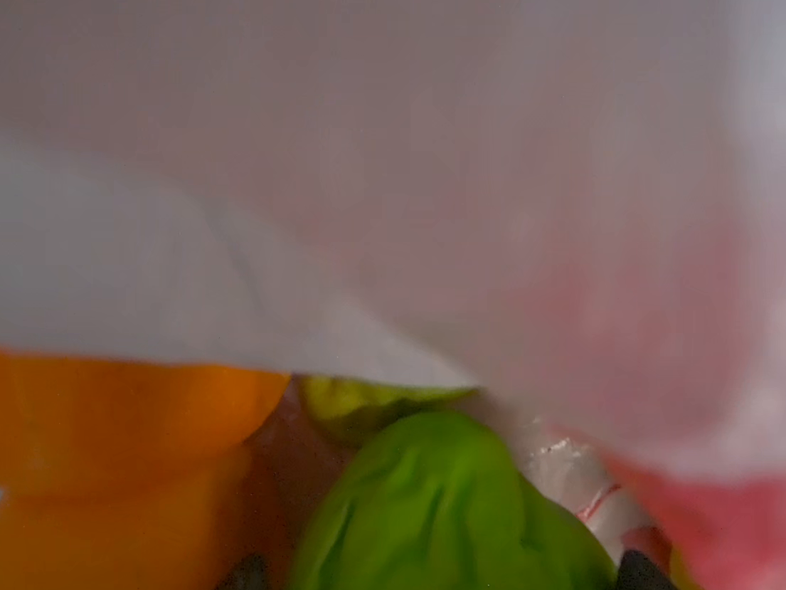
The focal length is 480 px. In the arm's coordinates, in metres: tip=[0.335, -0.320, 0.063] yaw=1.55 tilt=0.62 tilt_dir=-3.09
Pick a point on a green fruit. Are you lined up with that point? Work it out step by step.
Green fruit: pixel (438, 556)
Where the gripper would land, going straight down: (432, 577)
Offset right in the image ≈ 0.002 m
Offset up in the image ≈ 0.006 m
Image right, in the arm's axes = (cos(yaw), sin(yaw)) = (cos(1.55), sin(1.55)) = (0.021, 1.000)
Image up, in the arm's axes = (-sin(yaw), cos(yaw)) = (-1.000, 0.021)
Move = offset right × image right + offset up × image up = 0.002 × (0.021, 1.000) + 0.006 × (-1.000, 0.021) = (-0.006, 0.002) m
Goal = tip + move = (0.335, -0.320) + (-0.006, 0.002) = (0.329, -0.318) m
Distance to move = √((-0.006)² + 0.002²) = 0.006 m
Lined up (within 0.02 m)? 0.006 < 0.02, so yes
